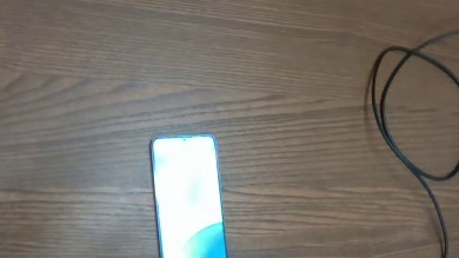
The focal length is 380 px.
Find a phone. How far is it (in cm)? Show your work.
Location: (184, 153)
Opposite edges: (157, 210), (220, 204)
Size in pixels = sqrt((220 - 157)^2 + (210 - 204)^2) = 63 px
True size ≈ 7.2 cm
Distance = focal length * true size / size in pixels = 380 * 7.2 / 63 = 43.4 cm
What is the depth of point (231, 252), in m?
0.445
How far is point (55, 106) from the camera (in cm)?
40.5
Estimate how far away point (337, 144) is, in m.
0.511
